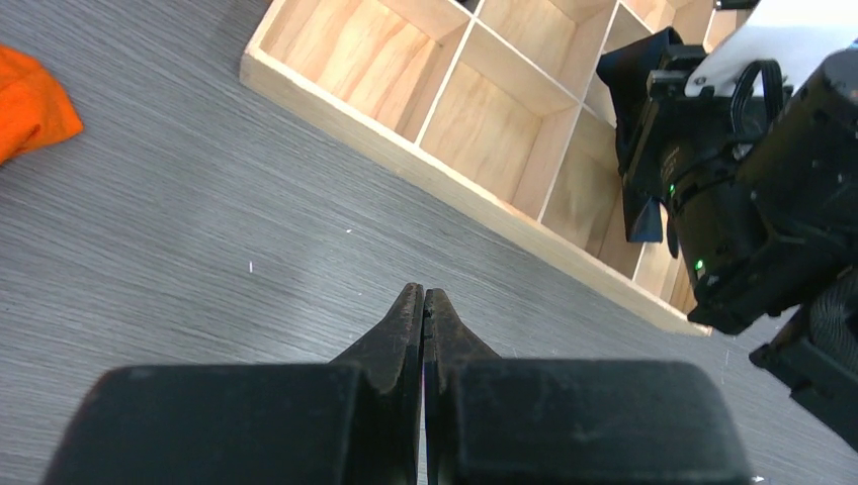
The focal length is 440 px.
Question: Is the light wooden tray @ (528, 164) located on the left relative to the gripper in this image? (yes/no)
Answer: no

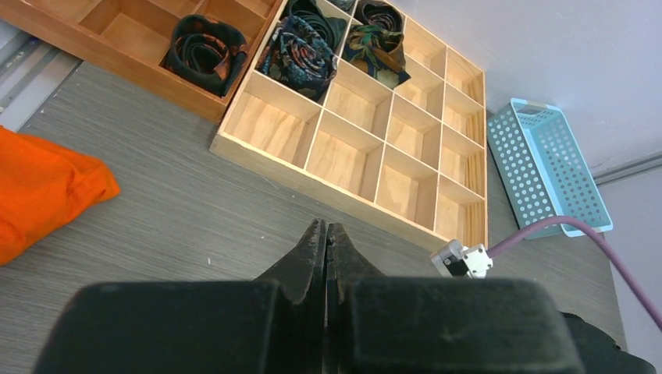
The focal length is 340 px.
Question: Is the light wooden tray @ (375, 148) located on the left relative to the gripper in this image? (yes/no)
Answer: no

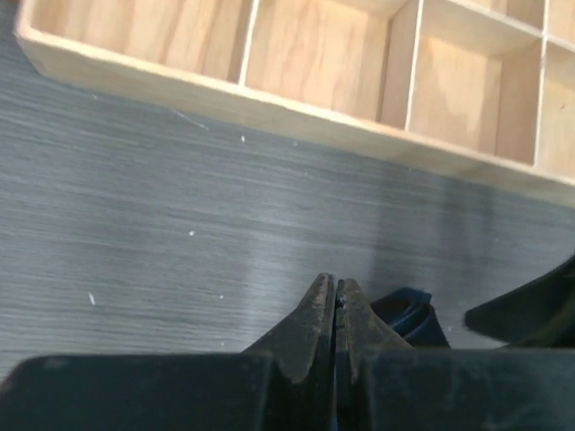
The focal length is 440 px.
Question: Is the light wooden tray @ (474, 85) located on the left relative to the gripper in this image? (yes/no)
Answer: no

